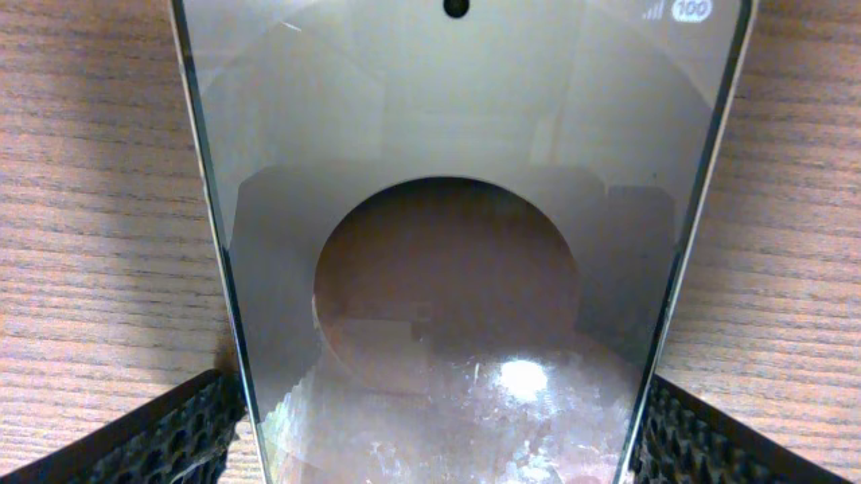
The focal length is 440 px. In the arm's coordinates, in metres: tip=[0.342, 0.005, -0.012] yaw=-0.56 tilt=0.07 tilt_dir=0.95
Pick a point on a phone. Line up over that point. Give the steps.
Phone: pixel (455, 145)
Where the gripper would land: (430, 396)
Offset right in the picture ≈ 0.003 m
Offset up in the picture ≈ 0.055 m
Picture right, in the arm's axes = (cos(yaw), sin(yaw)) = (cos(-0.56), sin(-0.56)) = (0.847, -0.531)
Picture up, in the arm's axes = (-sin(yaw), cos(yaw)) = (0.531, 0.847)
Move = offset right × picture right + offset up × picture up = 0.003 × (0.847, -0.531) + 0.055 × (0.531, 0.847) = (0.032, 0.045) m
Target = tip + move = (0.342, 0.005) + (0.032, 0.045) = (0.374, 0.050) m
Length of the move = √(0.032² + 0.045²) = 0.055 m
Lined up to begin with (within 0.02 m)? 0.055 ≥ 0.02, so no
